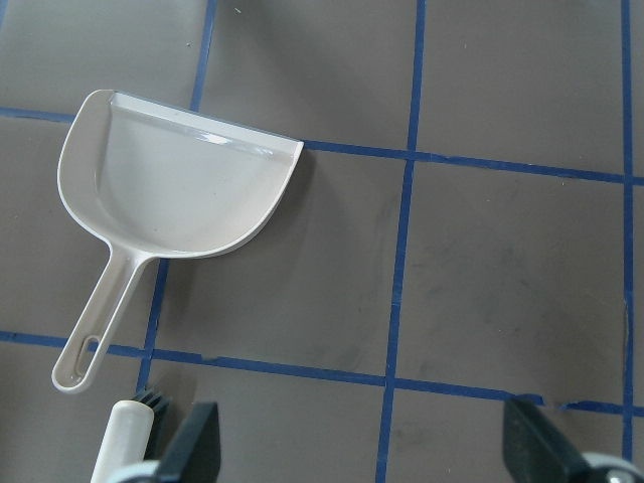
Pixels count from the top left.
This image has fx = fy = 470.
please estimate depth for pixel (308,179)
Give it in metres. Its depth is about 0.498 metres.
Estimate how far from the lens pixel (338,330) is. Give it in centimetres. 47.1 centimetres from the camera.
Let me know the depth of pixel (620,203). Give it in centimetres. 49.2 centimetres, roughly.
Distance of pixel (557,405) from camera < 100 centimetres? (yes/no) Yes
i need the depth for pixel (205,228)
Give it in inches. Roughly 19.2 inches.
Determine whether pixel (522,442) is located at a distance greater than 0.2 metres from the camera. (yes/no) No
